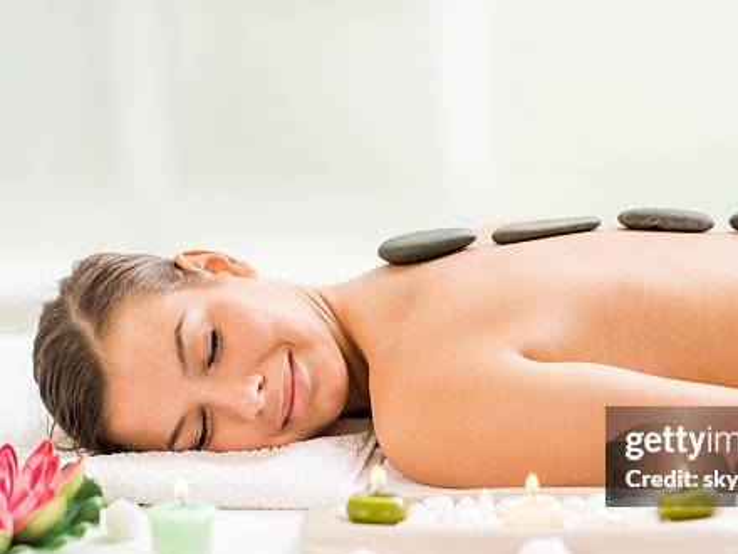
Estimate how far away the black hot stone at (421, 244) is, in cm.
196.1
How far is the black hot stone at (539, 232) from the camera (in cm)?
196.6
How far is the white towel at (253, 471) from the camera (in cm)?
177.9
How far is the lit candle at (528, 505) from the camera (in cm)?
159.6
